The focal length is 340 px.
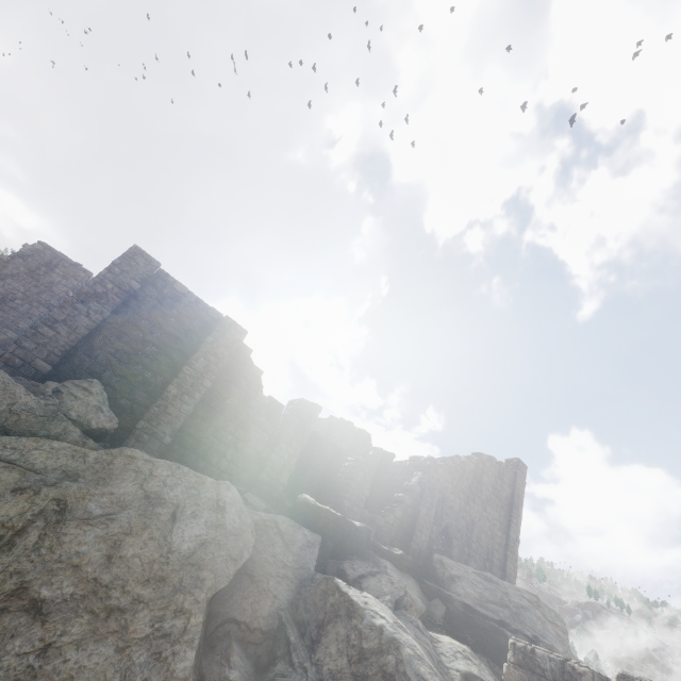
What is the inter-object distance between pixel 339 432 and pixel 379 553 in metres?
18.0

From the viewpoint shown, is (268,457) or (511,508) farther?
(511,508)

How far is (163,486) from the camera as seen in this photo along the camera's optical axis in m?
9.03

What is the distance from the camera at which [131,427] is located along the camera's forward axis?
12.8 m

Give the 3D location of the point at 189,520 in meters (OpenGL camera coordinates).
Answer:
(-3.89, -4.66, -8.80)

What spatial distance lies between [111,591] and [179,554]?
1403mm

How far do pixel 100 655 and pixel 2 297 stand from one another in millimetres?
27545

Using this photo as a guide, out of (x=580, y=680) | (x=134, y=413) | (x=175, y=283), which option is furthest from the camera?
(x=175, y=283)

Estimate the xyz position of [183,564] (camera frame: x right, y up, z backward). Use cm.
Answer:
(-372, -531, -807)

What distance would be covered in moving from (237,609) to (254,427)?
780 cm

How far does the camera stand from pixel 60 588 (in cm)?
667

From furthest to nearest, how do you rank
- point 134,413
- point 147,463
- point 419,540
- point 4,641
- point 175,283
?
point 419,540, point 175,283, point 134,413, point 147,463, point 4,641

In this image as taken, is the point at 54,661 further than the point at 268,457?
No

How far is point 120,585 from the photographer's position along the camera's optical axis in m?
7.22

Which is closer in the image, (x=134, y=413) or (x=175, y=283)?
(x=134, y=413)

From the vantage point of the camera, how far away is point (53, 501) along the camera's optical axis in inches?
299

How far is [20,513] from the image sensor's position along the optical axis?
281 inches

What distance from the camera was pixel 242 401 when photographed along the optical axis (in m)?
15.7

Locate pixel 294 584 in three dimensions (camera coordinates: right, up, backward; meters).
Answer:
(-1.31, -6.93, -9.66)

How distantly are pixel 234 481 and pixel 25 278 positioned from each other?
2372cm

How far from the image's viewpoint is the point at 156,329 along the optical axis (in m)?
14.3

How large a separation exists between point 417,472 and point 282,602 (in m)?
14.1

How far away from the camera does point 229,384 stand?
50.9ft
